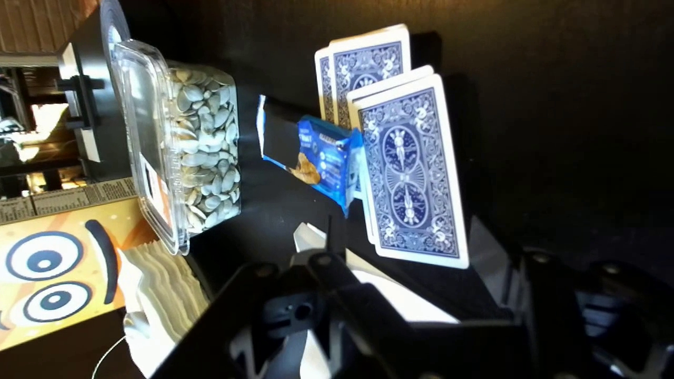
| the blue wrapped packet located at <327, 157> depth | 239 mm. |
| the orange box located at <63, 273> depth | 496 mm. |
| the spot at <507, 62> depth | 163 mm. |
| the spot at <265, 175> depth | 355 mm. |
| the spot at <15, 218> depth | 431 mm. |
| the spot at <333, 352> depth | 107 mm. |
